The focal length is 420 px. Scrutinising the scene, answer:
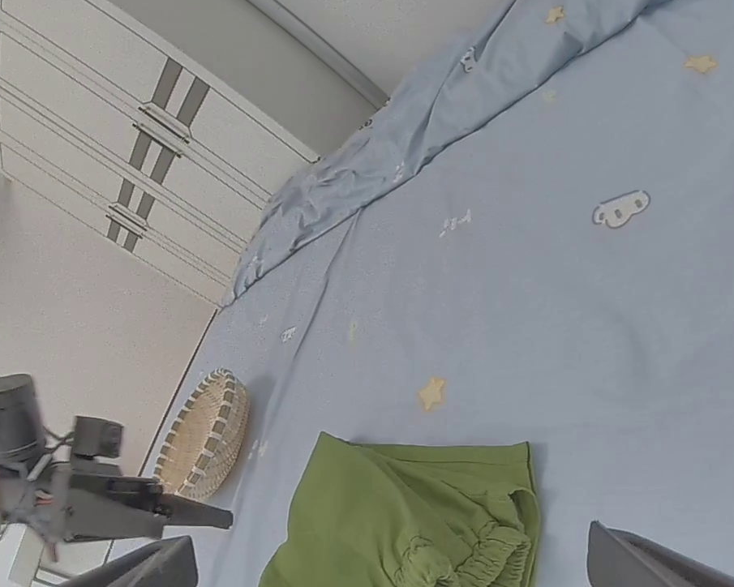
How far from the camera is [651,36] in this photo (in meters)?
0.422

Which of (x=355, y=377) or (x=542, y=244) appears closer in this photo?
(x=542, y=244)

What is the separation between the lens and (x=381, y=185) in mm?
817

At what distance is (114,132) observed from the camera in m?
1.664

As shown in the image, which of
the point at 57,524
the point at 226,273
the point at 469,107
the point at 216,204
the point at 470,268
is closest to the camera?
the point at 57,524

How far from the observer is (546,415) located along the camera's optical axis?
0.903 ft

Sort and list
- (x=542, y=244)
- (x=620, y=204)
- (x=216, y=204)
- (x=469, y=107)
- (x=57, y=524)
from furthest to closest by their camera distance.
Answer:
(x=216, y=204) > (x=469, y=107) > (x=542, y=244) > (x=620, y=204) > (x=57, y=524)

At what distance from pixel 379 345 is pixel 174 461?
526 millimetres

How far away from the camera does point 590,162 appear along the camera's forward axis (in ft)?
1.286

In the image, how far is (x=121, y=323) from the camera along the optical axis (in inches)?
113.00

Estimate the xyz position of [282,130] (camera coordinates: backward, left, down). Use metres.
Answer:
(-1.476, 0.304, -0.591)

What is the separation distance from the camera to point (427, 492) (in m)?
0.288

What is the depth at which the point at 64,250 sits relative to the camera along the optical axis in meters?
2.717

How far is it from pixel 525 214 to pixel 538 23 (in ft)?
1.208

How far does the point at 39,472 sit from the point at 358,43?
1827 mm

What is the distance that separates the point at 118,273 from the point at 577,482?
327.5cm

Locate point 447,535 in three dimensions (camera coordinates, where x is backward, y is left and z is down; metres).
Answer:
(-0.240, -0.051, 0.154)

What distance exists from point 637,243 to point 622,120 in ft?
0.590

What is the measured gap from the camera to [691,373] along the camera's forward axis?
208mm

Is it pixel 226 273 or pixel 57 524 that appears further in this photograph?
pixel 226 273

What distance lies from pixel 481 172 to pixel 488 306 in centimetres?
24.7

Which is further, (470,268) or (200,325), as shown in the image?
(200,325)

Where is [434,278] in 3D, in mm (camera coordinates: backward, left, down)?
(-497, -80, -18)
